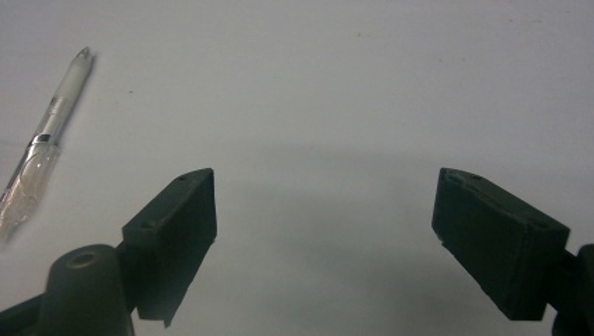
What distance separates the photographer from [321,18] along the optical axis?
0.209 m

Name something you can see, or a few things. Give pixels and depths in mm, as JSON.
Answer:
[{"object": "pen", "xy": [44, 140], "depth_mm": 185}]

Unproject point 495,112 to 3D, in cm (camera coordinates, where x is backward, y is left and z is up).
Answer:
(-15.0, -9.9, 2.8)

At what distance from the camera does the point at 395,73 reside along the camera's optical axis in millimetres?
174

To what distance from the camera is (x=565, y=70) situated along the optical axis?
155mm

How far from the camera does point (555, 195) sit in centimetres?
12.6

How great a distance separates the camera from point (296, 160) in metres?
0.156

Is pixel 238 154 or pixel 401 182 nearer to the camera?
pixel 401 182

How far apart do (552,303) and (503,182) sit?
0.079m

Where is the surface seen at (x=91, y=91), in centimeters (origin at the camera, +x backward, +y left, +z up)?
(-21.5, 14.5, 5.5)

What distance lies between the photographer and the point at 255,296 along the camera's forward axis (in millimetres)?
127

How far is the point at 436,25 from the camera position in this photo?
18.6 centimetres

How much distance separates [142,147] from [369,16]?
0.167 metres

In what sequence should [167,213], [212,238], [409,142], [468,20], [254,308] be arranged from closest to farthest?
1. [167,213]
2. [212,238]
3. [254,308]
4. [409,142]
5. [468,20]

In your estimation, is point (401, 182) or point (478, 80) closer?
point (401, 182)

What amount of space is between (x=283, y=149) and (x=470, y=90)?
0.103 m

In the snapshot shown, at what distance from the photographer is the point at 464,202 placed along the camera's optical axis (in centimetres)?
8.4

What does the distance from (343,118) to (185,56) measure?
127 mm
